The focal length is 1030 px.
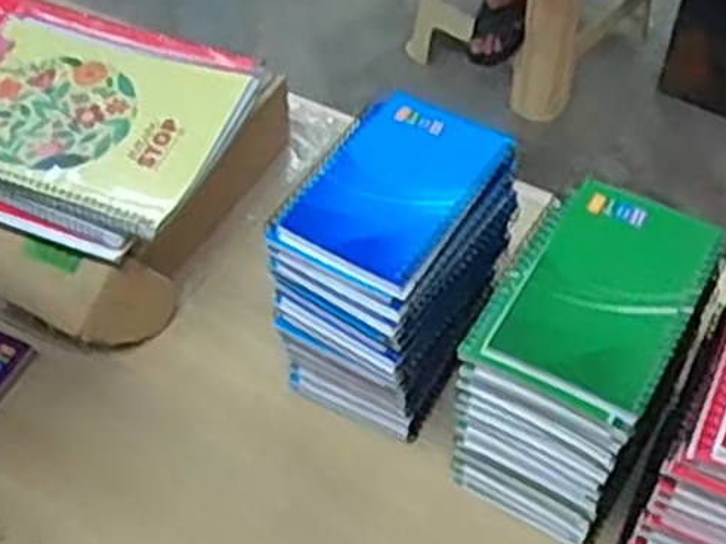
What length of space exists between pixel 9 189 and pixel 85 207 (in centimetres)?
6.1

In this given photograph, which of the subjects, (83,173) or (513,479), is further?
(83,173)

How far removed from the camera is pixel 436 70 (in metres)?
2.756

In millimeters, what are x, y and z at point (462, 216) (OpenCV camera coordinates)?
(55, -31, 590)

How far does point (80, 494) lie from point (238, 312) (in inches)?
7.17

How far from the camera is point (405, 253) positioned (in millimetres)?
570

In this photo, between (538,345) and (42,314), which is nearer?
(538,345)

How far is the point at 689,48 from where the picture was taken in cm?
237.7

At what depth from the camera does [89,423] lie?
0.722 metres

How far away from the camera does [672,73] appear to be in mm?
2429

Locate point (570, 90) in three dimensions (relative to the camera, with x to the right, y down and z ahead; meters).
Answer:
(0.474, -0.418, 2.466)

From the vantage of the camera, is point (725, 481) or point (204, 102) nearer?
point (725, 481)

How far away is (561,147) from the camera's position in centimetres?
245.8

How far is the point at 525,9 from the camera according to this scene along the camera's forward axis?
2.277m

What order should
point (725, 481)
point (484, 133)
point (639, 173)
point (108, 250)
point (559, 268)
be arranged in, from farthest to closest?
point (639, 173) → point (108, 250) → point (484, 133) → point (559, 268) → point (725, 481)

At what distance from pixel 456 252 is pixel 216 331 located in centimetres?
24.6

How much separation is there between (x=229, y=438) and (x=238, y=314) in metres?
0.099

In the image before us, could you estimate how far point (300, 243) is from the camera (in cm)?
58.0

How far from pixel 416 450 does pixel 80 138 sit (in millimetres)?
332

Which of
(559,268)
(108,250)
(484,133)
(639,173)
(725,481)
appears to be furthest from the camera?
(639,173)

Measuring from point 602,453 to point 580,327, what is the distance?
0.213 feet

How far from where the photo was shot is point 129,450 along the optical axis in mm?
716

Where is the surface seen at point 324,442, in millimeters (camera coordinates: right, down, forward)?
(-28, 123, 740)
